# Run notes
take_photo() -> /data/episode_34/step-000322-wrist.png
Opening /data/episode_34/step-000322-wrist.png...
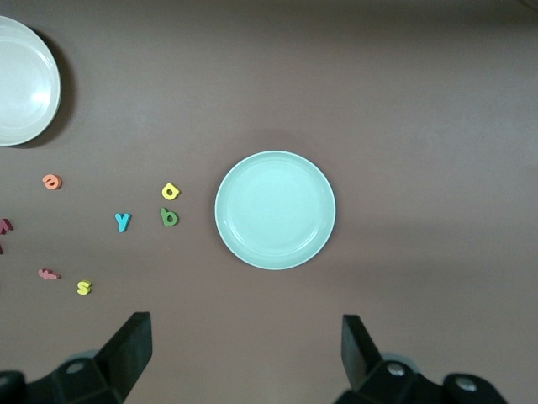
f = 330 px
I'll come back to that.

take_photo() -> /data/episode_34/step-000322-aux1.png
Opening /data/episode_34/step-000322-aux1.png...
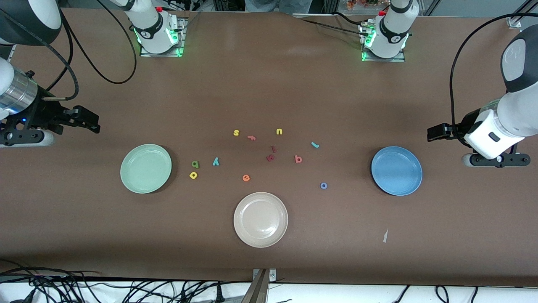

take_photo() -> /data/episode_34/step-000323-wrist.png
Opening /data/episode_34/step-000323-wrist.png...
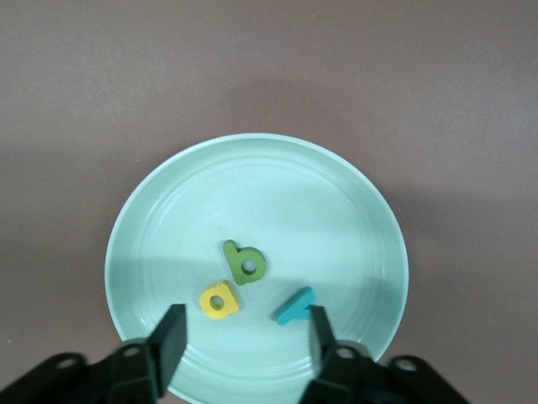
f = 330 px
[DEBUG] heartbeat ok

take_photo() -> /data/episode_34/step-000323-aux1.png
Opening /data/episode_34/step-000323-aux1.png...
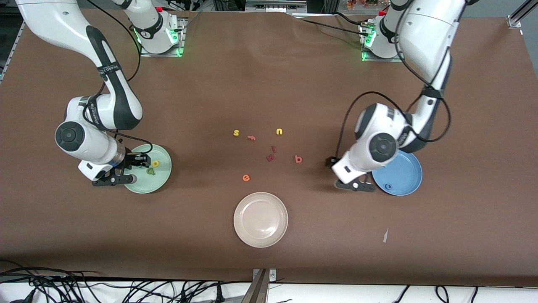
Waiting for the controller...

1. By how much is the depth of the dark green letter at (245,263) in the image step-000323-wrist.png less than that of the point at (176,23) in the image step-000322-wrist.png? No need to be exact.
293 millimeters
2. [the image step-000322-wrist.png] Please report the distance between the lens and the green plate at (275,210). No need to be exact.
556 millimeters
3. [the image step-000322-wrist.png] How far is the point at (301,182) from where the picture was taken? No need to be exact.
547 millimeters
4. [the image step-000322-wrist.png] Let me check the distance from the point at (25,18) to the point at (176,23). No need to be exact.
245 millimeters
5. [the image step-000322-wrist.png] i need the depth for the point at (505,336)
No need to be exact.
587 millimeters
